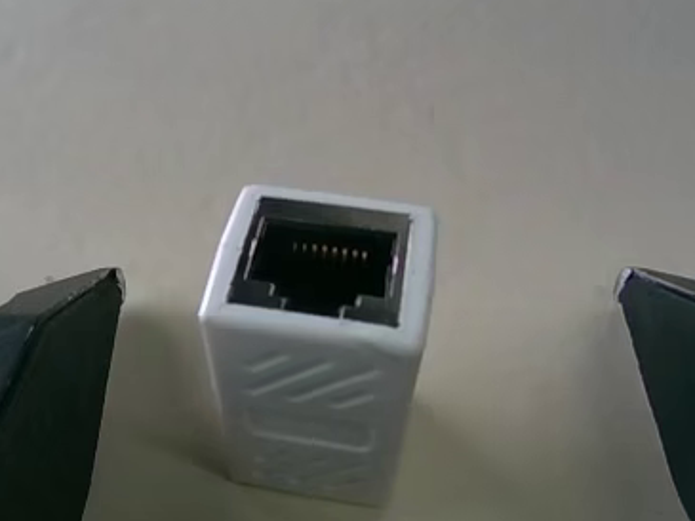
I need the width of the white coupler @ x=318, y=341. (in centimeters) 2.2 centimeters
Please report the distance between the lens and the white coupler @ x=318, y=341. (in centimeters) 7.6 centimeters
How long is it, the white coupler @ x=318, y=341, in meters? 0.037 meters
